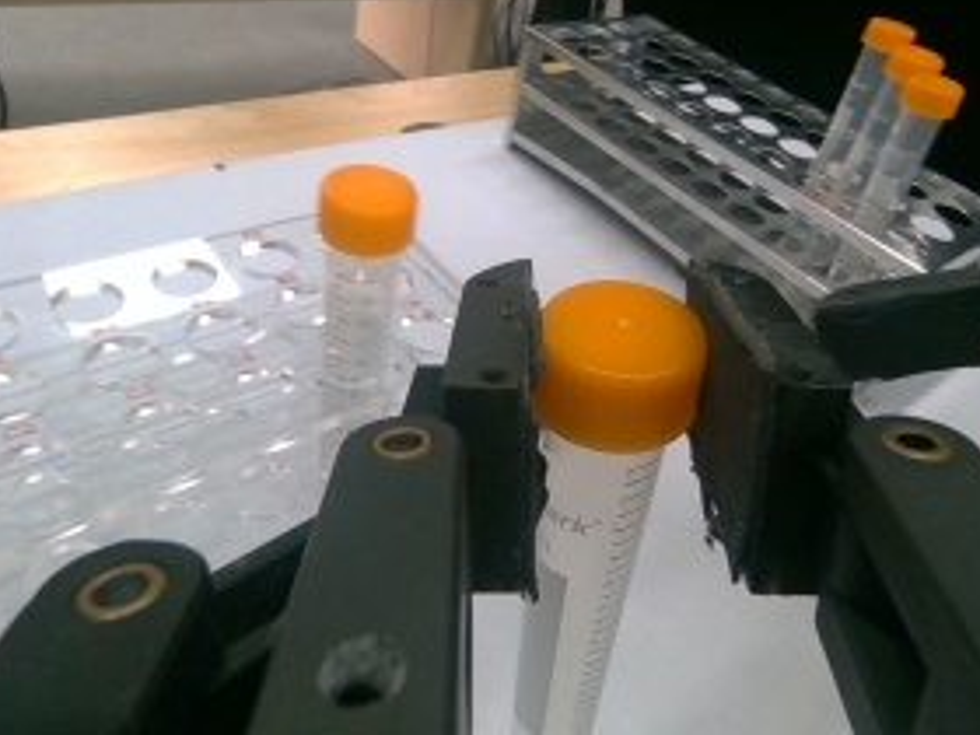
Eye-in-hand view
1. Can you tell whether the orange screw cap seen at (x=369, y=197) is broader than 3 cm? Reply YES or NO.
NO.
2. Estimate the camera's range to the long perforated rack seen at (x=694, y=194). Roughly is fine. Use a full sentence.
From where the picture was taken, the long perforated rack seen at (x=694, y=194) is about 37 cm away.
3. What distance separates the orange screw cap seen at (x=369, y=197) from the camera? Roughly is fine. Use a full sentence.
From the viewpoint of this photo, the orange screw cap seen at (x=369, y=197) is 16 cm away.
